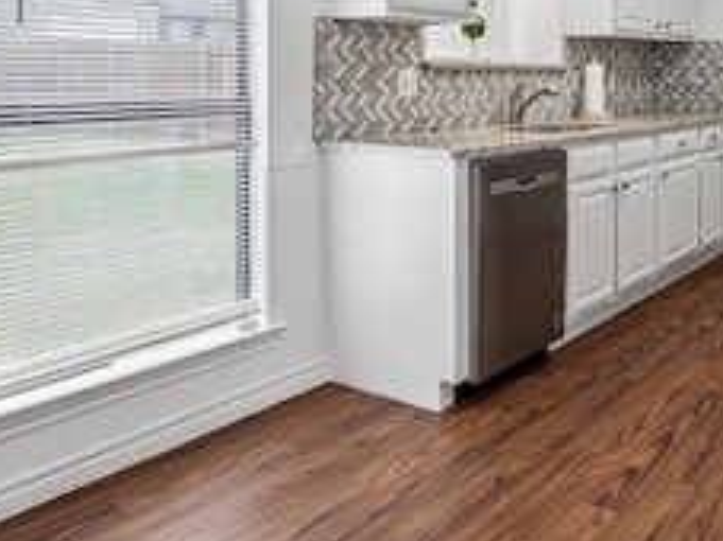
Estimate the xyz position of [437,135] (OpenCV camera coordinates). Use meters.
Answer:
(0.32, -0.56, 3.41)

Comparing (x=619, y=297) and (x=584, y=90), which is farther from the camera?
(x=584, y=90)

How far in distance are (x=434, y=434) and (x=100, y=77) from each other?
4.92 ft

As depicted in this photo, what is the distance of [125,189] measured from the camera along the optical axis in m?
2.77

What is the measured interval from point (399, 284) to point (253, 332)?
515 millimetres

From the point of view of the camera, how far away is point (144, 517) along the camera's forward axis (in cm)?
252

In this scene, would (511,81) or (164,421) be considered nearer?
(164,421)

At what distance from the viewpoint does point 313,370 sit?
3.34m

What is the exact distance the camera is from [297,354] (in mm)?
3286

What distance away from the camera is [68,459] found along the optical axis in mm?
2690

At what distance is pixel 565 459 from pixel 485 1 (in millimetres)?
2647

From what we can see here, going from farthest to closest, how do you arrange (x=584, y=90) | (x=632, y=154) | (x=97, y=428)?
(x=584, y=90) > (x=632, y=154) > (x=97, y=428)

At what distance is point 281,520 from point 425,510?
367mm

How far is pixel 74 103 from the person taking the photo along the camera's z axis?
8.51 ft

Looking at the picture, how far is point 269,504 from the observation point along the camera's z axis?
2.52 meters

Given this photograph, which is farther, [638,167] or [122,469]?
[638,167]

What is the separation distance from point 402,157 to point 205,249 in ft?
2.36

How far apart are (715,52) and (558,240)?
2.66m

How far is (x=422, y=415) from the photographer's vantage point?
3031 millimetres

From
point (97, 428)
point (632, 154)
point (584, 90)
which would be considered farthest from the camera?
point (584, 90)

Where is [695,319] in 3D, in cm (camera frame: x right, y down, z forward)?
(157, 24, 383)

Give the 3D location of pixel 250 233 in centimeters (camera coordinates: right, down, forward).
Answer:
(-36, -15, 312)

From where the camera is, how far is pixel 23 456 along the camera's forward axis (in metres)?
2.61
